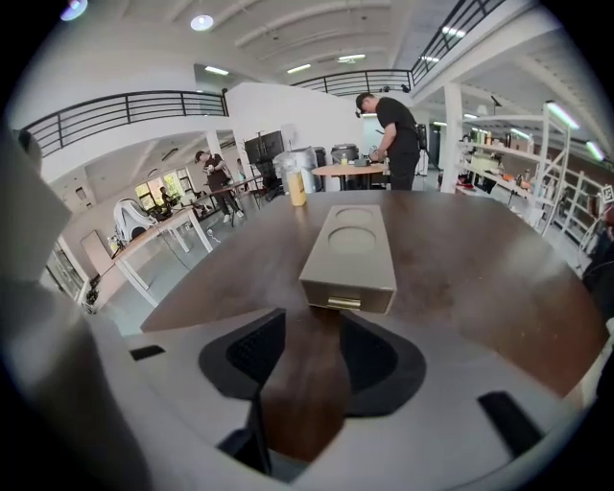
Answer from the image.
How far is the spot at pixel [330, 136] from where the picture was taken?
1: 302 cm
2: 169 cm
1
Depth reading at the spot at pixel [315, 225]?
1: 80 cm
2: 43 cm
2
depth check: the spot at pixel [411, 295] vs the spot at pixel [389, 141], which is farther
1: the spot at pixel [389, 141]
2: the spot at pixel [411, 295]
1
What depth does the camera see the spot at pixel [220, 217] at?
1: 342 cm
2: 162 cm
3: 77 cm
1
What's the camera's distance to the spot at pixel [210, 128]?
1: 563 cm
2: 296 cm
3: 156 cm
2
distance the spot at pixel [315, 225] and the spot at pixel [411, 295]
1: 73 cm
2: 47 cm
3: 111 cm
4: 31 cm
4
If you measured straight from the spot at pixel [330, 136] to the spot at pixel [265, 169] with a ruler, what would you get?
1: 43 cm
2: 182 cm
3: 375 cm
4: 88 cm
2
